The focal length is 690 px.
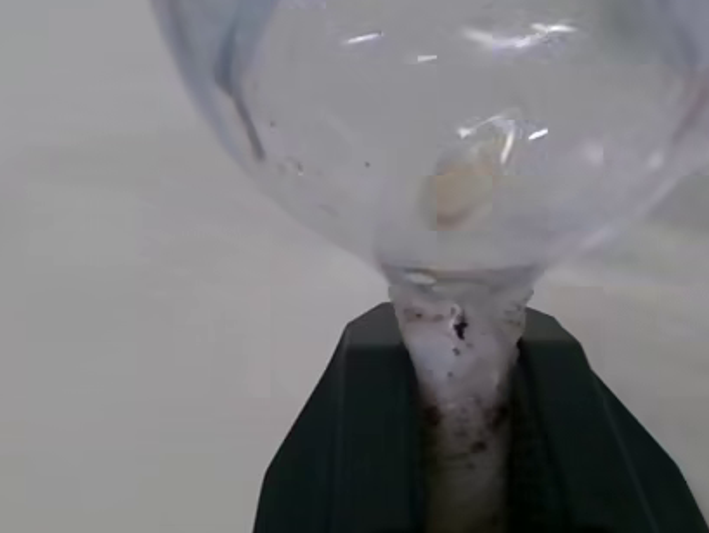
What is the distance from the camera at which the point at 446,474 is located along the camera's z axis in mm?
72

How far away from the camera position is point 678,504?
2.42 inches

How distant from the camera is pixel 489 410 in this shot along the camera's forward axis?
72 mm

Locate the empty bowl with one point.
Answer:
(470, 66)

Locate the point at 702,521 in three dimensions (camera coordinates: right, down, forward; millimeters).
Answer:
(32, 23, 61)

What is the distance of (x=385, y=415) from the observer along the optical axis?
6.7 cm

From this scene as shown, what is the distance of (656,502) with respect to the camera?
2.41 inches

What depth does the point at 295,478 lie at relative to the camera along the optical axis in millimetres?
63

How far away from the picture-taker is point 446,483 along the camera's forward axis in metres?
0.073

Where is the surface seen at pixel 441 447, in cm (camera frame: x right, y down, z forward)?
(0.9, 1.9, 7.2)

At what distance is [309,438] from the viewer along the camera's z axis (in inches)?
2.61
